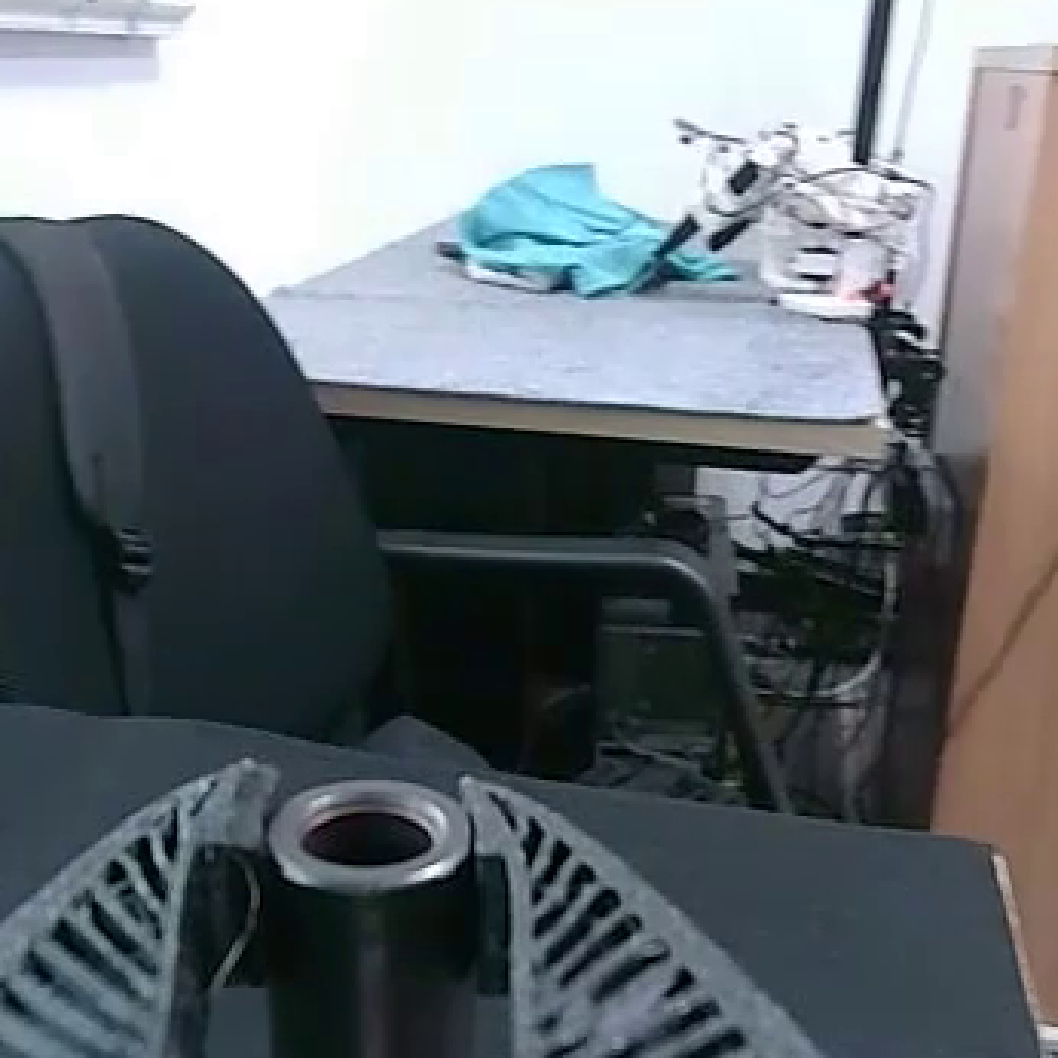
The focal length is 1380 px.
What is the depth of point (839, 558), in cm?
163.9
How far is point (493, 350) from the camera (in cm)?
121.2
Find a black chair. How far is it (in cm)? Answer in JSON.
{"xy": [249, 490], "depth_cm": 90.7}
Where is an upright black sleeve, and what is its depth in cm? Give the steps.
Pixel: (362, 1025)
Edges: (271, 1000), (473, 1008)
Size in pixels = √((473 − 271)² + (1008 − 1000)²) = 202 px
Real size ≈ 1.8 cm
Distance = focal length × real size ÷ size in pixels = 1380 × 1.8 ÷ 202 = 12.3 cm
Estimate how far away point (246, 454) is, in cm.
91.4
